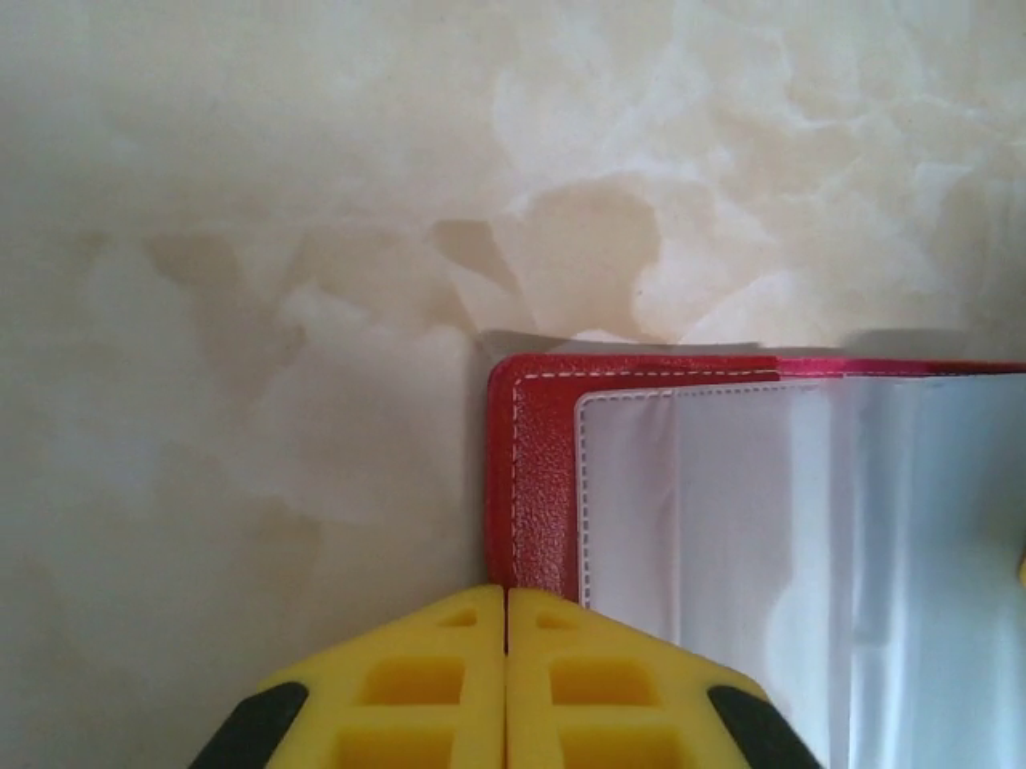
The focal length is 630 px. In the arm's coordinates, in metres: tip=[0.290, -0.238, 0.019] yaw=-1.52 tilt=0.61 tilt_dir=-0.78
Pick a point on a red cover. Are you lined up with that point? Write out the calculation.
Red cover: pixel (536, 391)
Spot straight below the gripper: (497, 611)
Gap right in the picture ≈ 0.006 m
Gap up in the picture ≈ 0.034 m
Picture right, in the arm's axes = (cos(yaw), sin(yaw)) = (cos(-1.52), sin(-1.52)) = (0.051, -0.999)
Picture up, in the arm's axes = (-sin(yaw), cos(yaw)) = (0.999, 0.051)
Move = gap right × picture right + gap up × picture up = 0.006 × (0.051, -0.999) + 0.034 × (0.999, 0.051) = (0.034, -0.004) m
Target = tip + move = (0.290, -0.238) + (0.034, -0.004) = (0.324, -0.242) m
Length of the move = √(0.034² + (-0.004)²) = 0.034 m
Lined up (within 0.02 m)? 0.034 ≥ 0.02, so no
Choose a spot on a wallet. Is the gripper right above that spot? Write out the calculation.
Wallet: pixel (807, 521)
Spot straight below the gripper: (497, 611)
Gap right in the picture ≈ 0.065 m
Gap up in the picture ≈ 0.008 m
Picture right, in the arm's axes = (cos(yaw), sin(yaw)) = (cos(-1.52), sin(-1.52)) = (0.051, -0.999)
Picture up, in the arm's axes = (-sin(yaw), cos(yaw)) = (0.999, 0.051)
Move = gap right × picture right + gap up × picture up = 0.065 × (0.051, -0.999) + 0.008 × (0.999, 0.051) = (0.011, -0.065) m
Target = tip + move = (0.290, -0.238) + (0.011, -0.065) = (0.301, -0.303) m
Length of the move = √(0.011² + (-0.065)²) = 0.066 m
Lined up (within 0.02 m)? 0.066 ≥ 0.02, so no
